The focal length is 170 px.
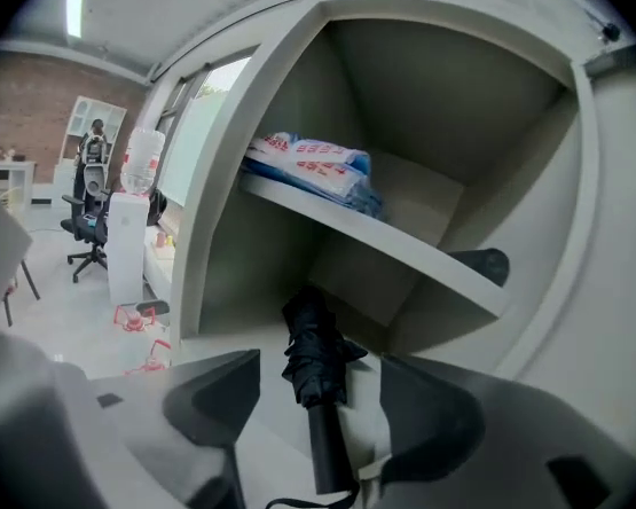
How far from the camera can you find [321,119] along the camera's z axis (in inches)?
8.55

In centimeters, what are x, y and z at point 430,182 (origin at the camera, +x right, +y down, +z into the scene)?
(29.5, -19.3, 39.5)

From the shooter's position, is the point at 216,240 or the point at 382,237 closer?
the point at 382,237

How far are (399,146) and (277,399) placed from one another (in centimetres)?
53.9

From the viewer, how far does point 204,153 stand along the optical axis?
13.1cm

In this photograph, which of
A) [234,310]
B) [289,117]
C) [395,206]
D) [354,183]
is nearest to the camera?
[354,183]

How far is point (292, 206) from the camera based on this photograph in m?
0.150

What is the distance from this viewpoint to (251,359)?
0.240ft

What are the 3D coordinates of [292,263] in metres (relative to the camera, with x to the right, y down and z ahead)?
(-0.059, 0.020, 0.400)

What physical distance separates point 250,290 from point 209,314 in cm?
8.6

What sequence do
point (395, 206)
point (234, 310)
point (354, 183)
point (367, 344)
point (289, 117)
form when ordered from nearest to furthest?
1. point (354, 183)
2. point (289, 117)
3. point (234, 310)
4. point (367, 344)
5. point (395, 206)

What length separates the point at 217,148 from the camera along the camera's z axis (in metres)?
0.124

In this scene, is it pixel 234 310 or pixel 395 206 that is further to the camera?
pixel 395 206

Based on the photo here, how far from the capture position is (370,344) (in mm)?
342

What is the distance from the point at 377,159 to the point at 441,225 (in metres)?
0.249

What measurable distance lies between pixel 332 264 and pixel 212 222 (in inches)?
15.56

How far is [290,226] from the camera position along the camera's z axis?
31.8 cm

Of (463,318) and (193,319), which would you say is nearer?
(463,318)

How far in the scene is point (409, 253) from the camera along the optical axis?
0.118m

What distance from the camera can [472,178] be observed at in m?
0.306

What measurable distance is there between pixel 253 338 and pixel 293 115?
0.991 feet

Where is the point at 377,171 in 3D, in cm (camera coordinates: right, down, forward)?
(16.5, -23.4, 44.7)

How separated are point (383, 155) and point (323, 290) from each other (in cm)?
43.5
